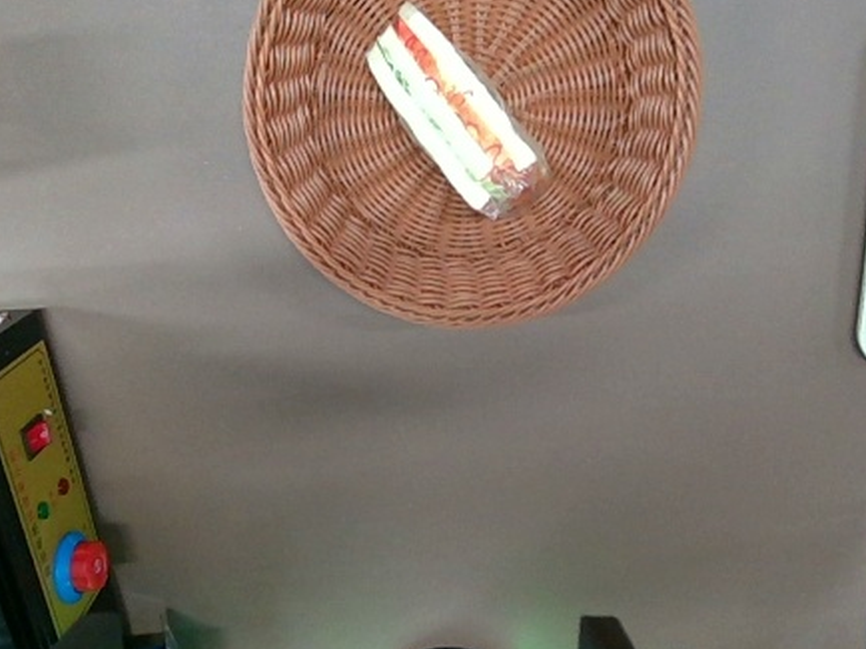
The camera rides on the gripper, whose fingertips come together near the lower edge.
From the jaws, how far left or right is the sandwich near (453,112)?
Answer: 3.7 cm to the right
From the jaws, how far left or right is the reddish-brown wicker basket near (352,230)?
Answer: 3.1 cm to the left
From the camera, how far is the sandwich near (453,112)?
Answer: 45.9 cm
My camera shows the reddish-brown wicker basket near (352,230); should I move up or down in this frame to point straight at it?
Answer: up
